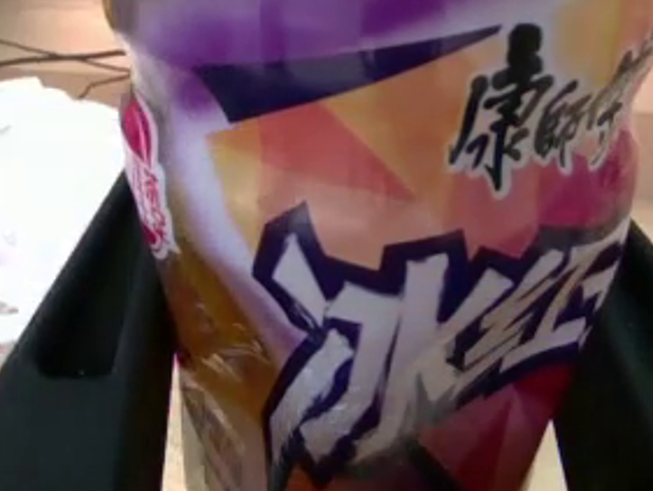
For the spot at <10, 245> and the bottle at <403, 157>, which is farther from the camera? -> The spot at <10, 245>.
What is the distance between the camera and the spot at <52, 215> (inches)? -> 18.5 inches.
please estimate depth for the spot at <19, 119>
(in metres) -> 0.547 metres.
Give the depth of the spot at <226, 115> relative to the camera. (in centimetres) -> 6.6 centimetres.
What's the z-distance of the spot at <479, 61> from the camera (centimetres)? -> 6.1 centimetres.
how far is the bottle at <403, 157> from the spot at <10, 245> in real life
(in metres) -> 0.471 metres.
